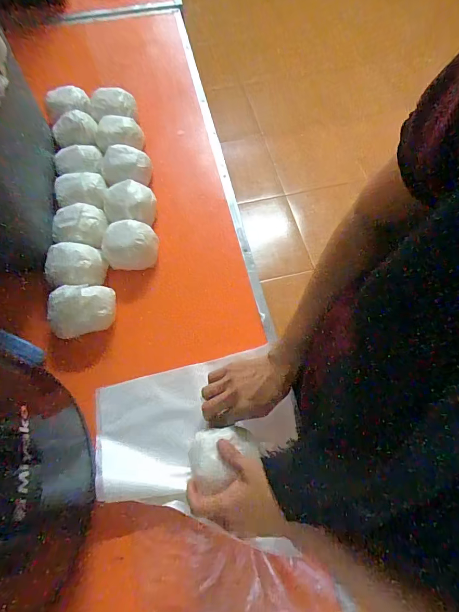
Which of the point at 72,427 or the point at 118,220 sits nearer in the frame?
the point at 72,427

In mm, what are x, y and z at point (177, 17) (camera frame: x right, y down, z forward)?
(-128, -714, 884)

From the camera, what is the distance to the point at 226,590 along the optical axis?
1.431 feet

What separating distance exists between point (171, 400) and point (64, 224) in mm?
318

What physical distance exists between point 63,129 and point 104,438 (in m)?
0.544

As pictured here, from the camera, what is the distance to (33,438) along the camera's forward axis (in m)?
0.466

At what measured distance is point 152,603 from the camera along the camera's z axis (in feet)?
1.419

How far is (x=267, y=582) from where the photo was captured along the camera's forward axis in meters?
0.434

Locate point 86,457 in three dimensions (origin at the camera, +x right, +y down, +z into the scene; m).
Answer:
(-0.183, 0.192, 0.470)

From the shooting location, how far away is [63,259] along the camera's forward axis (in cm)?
55.7

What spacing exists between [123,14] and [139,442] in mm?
973

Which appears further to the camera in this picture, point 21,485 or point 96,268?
point 96,268

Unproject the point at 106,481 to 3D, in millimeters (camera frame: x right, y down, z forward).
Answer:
(-151, 215, 454)

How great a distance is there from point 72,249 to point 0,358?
0.185 metres

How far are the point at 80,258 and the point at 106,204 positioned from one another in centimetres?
10.4

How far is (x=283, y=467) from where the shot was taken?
0.386 meters

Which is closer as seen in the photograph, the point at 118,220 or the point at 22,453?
the point at 22,453

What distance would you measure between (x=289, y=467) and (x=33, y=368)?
36.4 centimetres

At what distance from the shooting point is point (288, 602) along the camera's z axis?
0.424 m

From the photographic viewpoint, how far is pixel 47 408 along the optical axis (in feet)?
1.605

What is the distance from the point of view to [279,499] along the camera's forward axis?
369 millimetres
